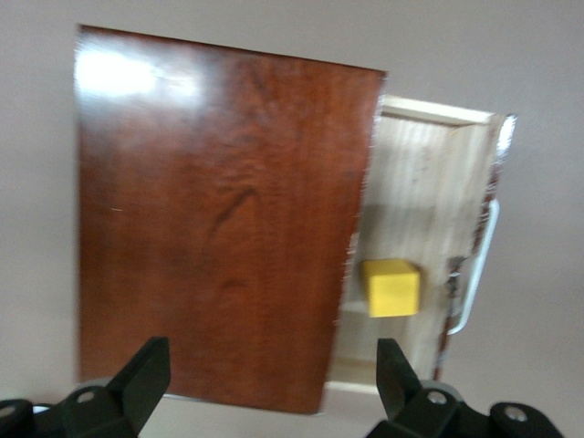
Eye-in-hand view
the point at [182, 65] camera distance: 29.2 cm
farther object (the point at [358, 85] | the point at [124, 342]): the point at [124, 342]
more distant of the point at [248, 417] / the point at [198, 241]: the point at [248, 417]
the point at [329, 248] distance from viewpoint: 32.6 cm
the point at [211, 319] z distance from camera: 34.3 cm
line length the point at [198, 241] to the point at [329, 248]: 12.1 cm
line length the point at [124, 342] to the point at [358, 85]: 32.9 cm
